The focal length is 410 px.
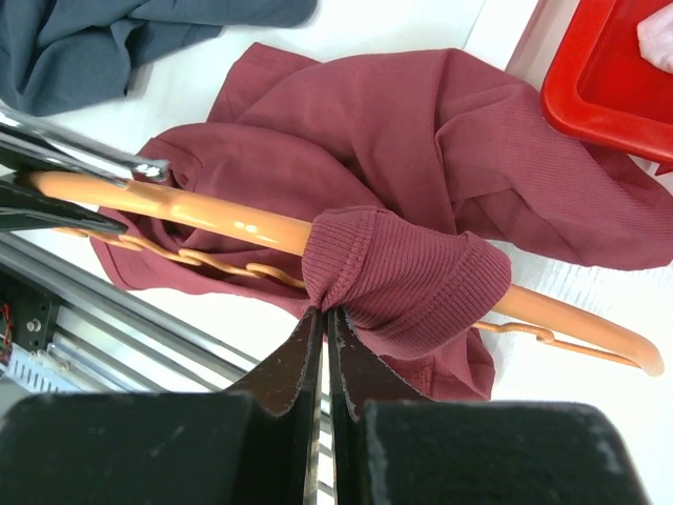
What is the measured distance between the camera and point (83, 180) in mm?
161

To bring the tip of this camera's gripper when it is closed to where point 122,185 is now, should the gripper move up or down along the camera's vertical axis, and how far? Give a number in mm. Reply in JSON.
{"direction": "up", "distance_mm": 46}

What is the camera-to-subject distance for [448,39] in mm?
274

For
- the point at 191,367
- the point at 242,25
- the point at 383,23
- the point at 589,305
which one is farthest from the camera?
the point at 191,367

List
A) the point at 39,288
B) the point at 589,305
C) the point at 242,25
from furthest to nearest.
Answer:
the point at 39,288 → the point at 242,25 → the point at 589,305

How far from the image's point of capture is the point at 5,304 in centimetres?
43.9

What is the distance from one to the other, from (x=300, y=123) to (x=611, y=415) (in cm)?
27.6

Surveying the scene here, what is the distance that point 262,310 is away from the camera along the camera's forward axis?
13.37 inches

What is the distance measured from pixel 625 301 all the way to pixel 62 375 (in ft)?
1.662

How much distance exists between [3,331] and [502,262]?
52.2 centimetres

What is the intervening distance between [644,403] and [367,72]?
265 millimetres

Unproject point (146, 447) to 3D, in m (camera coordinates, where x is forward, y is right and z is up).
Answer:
(0.031, -0.014, -0.015)

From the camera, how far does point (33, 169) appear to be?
0.569 ft

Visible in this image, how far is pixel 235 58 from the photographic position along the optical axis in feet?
1.101

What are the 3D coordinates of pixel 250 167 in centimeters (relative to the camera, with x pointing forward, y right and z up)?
(30.3, -6.3, 6.5)

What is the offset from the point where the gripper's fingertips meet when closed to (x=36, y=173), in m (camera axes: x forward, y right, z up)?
(0.023, -0.123, 0.055)

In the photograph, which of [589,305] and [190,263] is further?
[190,263]

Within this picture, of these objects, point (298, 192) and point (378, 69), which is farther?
point (298, 192)

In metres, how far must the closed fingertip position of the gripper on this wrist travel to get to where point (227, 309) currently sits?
0.223

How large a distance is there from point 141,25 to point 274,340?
297 millimetres

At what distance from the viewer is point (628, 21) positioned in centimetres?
23.3

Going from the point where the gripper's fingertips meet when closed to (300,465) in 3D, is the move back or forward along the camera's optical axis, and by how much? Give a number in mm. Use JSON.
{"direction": "back", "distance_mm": 93}

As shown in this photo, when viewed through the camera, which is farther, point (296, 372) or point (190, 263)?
point (190, 263)

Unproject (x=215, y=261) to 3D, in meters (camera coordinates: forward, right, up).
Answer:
(0.280, -0.082, -0.004)

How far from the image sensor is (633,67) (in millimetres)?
234

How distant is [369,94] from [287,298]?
14.0 cm

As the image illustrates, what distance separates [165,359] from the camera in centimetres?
38.1
